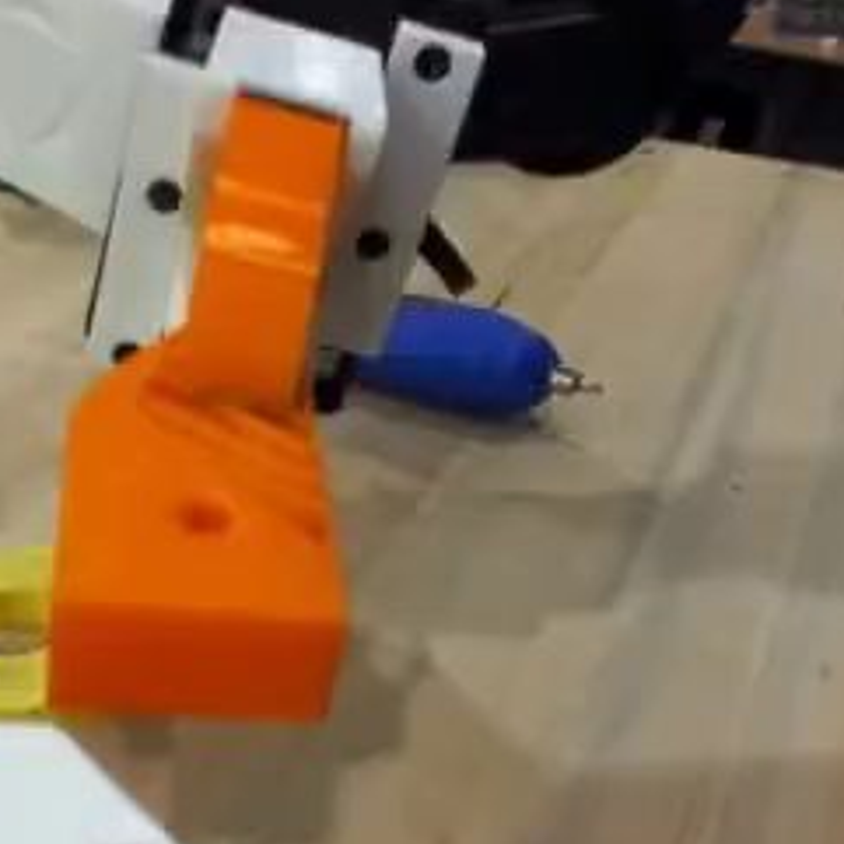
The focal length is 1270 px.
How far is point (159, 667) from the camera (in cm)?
17.0
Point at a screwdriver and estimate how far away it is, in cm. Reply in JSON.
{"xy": [453, 362], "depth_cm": 56.5}
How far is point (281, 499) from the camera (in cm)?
18.7
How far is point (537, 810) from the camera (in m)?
0.389
